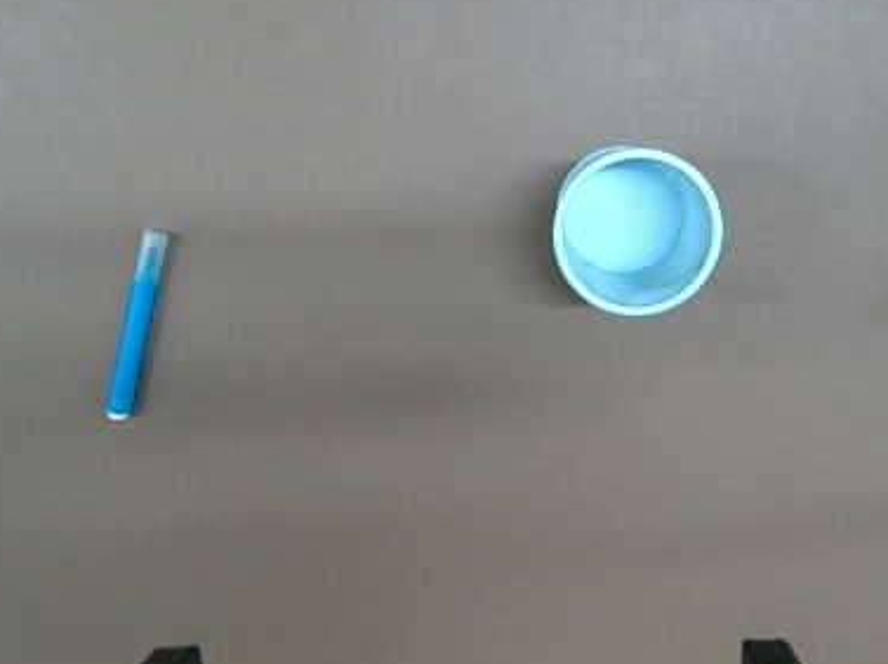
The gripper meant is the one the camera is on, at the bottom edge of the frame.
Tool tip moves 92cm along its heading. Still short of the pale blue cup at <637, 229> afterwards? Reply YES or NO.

NO.

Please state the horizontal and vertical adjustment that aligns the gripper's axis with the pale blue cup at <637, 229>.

Right: 7.8cm, then up: 7.2cm.

